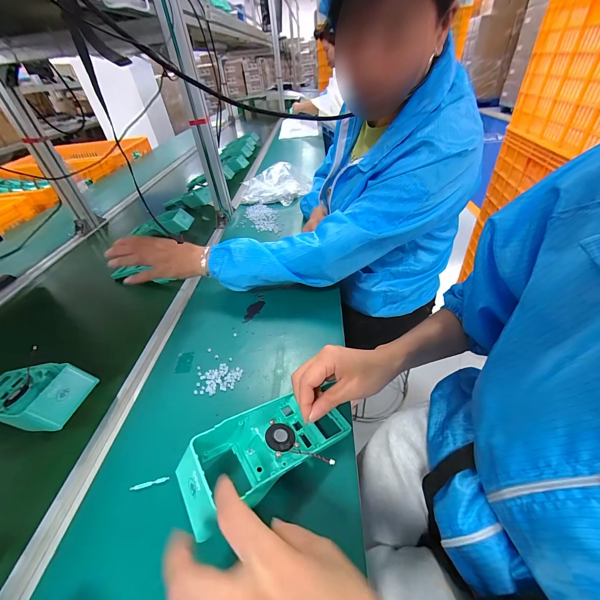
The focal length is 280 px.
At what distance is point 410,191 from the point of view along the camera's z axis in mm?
451

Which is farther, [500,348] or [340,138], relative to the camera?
[340,138]

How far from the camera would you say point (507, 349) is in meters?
0.253

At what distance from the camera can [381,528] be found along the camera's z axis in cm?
39.3

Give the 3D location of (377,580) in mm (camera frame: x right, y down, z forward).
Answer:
(91, 331, 329)

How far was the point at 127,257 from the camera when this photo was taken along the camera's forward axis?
46.3 cm

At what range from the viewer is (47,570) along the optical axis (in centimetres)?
26.0

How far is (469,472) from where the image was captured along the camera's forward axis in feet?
1.066

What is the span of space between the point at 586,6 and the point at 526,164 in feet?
1.305

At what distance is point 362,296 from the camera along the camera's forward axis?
0.647 m

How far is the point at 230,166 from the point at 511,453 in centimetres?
125.5

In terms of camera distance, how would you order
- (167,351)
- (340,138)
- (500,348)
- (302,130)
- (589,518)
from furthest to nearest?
(302,130), (340,138), (167,351), (500,348), (589,518)

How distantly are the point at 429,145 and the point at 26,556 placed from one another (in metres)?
0.692

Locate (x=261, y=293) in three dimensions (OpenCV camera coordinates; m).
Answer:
(-0.076, -0.013, 0.556)

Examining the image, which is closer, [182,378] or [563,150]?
[182,378]

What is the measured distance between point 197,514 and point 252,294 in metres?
0.360

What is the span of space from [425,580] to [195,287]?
22.55 inches

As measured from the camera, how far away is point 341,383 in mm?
320

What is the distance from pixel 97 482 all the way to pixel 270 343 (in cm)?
26.6

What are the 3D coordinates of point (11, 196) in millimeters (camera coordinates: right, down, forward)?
(-1054, -377, 1016)

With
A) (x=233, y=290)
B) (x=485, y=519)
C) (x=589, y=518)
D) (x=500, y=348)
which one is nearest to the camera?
(x=589, y=518)

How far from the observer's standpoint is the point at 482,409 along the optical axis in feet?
0.955
